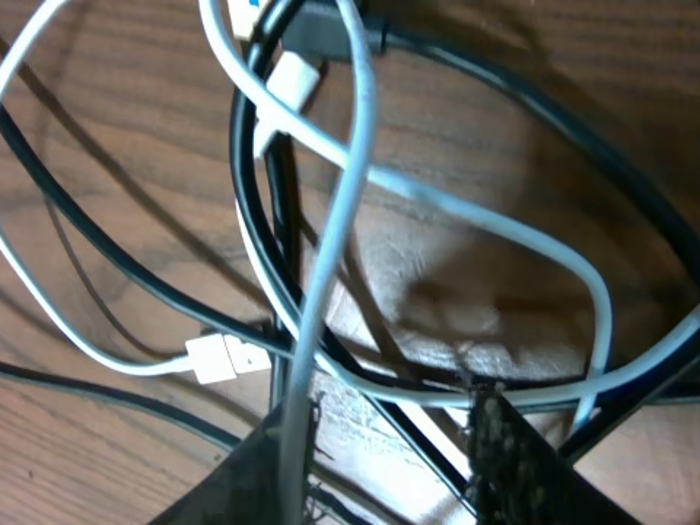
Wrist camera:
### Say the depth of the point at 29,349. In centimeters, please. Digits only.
18.1

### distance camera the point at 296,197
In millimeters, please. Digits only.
125

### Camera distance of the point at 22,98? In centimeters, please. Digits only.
15.5

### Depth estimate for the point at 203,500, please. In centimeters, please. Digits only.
6.3

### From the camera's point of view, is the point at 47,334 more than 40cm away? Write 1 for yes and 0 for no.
0

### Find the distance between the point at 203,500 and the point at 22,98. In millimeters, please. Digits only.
150

